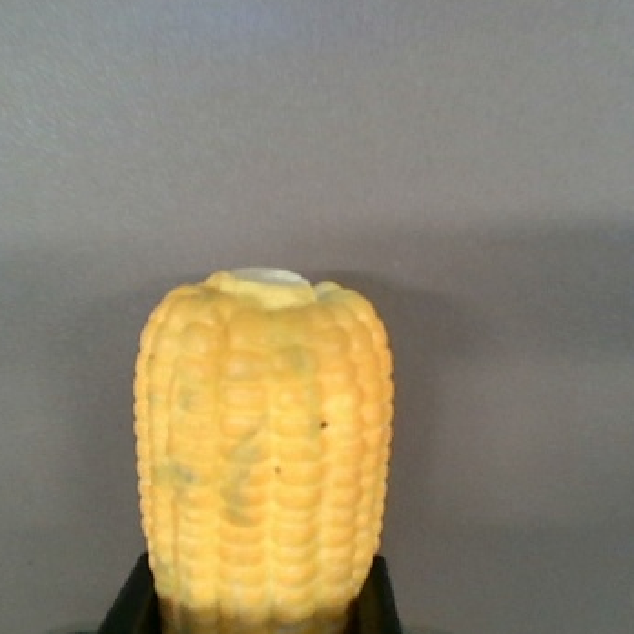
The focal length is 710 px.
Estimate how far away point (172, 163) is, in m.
0.155
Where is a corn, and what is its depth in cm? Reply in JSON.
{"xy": [261, 374], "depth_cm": 12.2}
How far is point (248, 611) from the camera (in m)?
0.131
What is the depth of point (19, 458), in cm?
17.3
